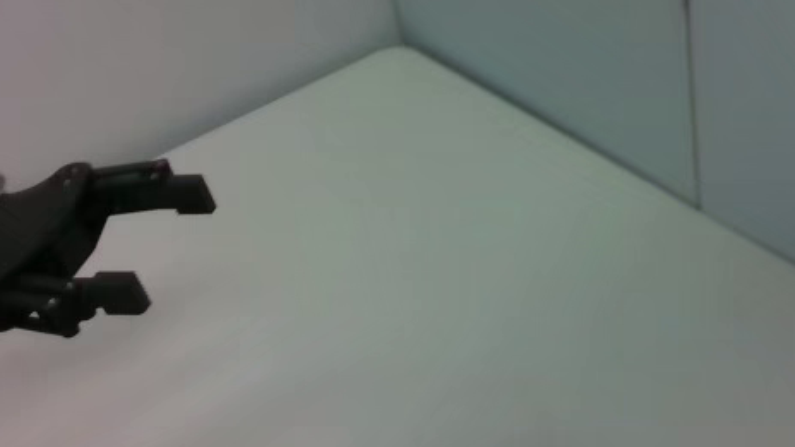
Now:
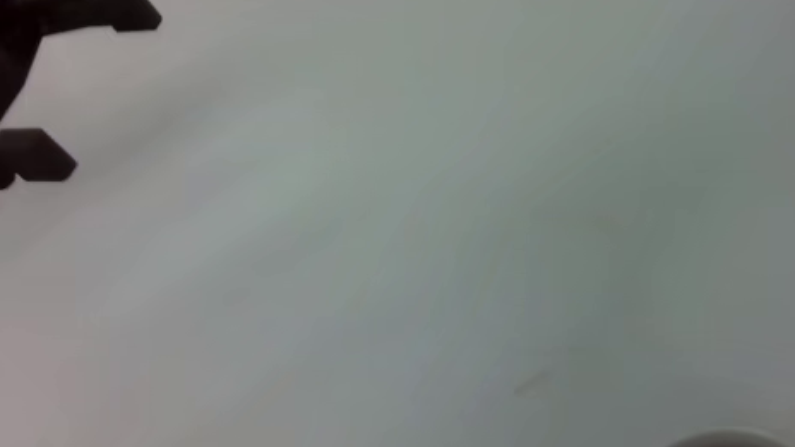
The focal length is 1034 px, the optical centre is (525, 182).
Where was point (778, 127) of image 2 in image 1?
[670, 325]
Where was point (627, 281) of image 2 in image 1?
[550, 442]
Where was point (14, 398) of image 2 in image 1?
out of view
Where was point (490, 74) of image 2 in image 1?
[434, 280]
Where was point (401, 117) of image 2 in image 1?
[357, 312]
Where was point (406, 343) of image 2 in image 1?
out of view
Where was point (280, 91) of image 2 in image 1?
[248, 290]
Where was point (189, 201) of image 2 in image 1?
[162, 379]
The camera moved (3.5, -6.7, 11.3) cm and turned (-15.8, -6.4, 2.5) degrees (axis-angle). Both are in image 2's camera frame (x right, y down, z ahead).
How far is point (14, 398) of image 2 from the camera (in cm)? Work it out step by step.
Match in image 1: out of view, so can't triangulate
Depth ≈ 53.5 cm
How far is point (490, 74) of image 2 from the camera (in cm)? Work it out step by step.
Match in image 1: (434, 280)
Lens distortion: small
Without the rotation = (434, 280) rotated by (15.8, 6.4, -2.5) degrees = (548, -6)
Shift in y = -6 − 74 = -80 px
Pixels from centre = -6 − 182 = -188 px
Depth = (focal length × move down − pixels from centre × move ahead) ÷ shift = (1034 × (-6.7) − (-188) × 11.3) ÷ (-80) = (-6927.8 − (-2124.4)) ÷ (-80) = -4803.4 ÷ (-80) = 60.0 cm
